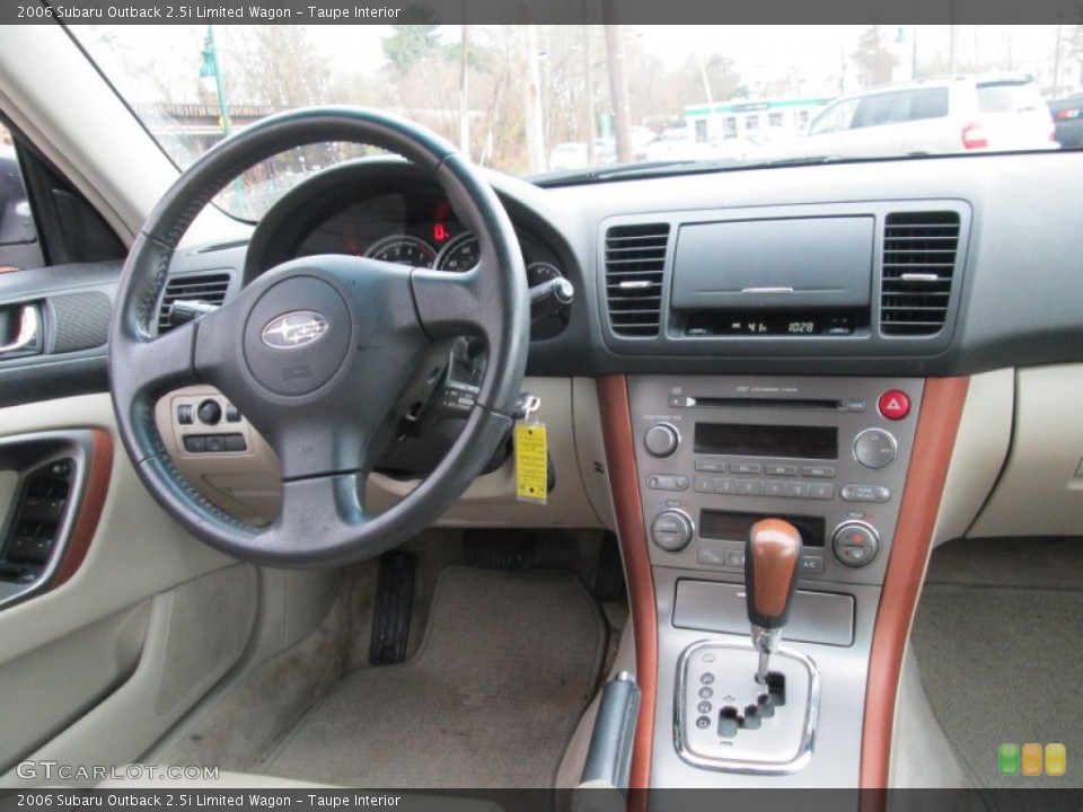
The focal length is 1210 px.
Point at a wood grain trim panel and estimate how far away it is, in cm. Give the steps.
Location: (632, 564)
Opposite edges: (615, 374), (649, 784)
Span in the image = sqrt((649 - 615)^2 + (784 - 374)^2) = 411 px
Real span: about 41.4 cm
Depth = focal length * real span / span in the image = 1210 * 41.4 / 411 = 121.9 cm
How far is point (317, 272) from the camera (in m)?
0.986
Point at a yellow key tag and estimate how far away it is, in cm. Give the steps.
Location: (530, 462)
Opposite edges: (529, 423), (534, 502)
Span in the image = sqrt((534 - 529)^2 + (502 - 423)^2) = 79 px
Real span: about 7.2 cm
Depth = focal length * real span / span in the image = 1210 * 7.2 / 79 = 110.3 cm
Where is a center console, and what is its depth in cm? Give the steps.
Location: (706, 548)
Opposite edges: (750, 785), (781, 379)
Span in the image = sqrt((781 - 750)^2 + (785 - 379)^2) = 407 px
Real span: about 39.1 cm
Depth = focal length * real span / span in the image = 1210 * 39.1 / 407 = 116.2 cm
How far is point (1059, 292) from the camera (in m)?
1.084
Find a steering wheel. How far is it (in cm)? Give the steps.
Location: (322, 351)
Opposite edges: (193, 534), (457, 155)
Span in the image = sqrt((457 - 193)^2 + (534 - 155)^2) = 462 px
Real span: about 36.9 cm
Depth = focal length * real span / span in the image = 1210 * 36.9 / 462 = 96.6 cm
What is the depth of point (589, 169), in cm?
134.2
